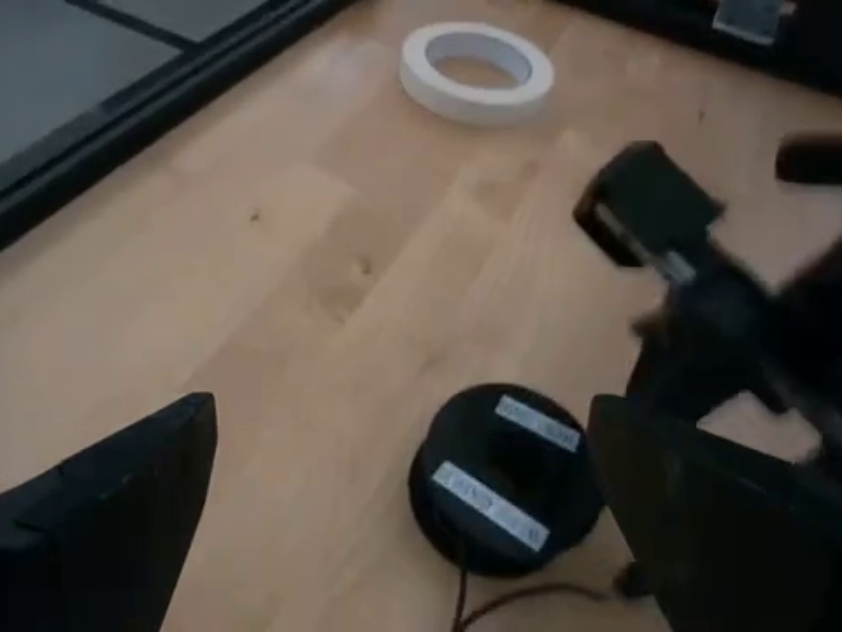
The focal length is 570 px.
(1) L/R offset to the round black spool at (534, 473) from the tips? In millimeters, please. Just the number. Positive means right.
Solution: 57
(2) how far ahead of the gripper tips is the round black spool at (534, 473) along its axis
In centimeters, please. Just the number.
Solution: 7.9
